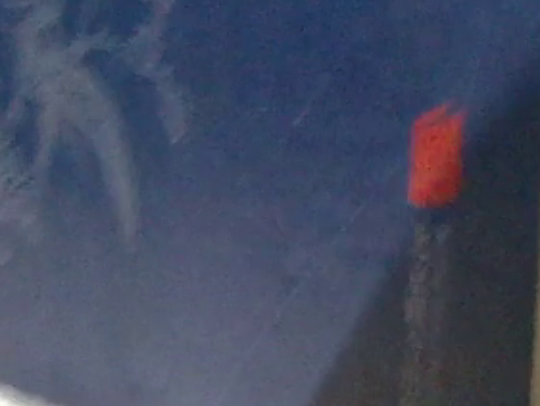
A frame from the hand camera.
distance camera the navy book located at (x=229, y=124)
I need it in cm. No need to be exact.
8 centimeters

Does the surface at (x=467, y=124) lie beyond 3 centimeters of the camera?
yes

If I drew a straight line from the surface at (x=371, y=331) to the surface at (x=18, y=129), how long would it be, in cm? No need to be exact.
7 centimeters

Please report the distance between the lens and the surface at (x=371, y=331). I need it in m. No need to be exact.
0.07 meters

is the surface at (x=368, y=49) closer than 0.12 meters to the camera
yes

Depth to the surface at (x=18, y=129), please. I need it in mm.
116 millimeters

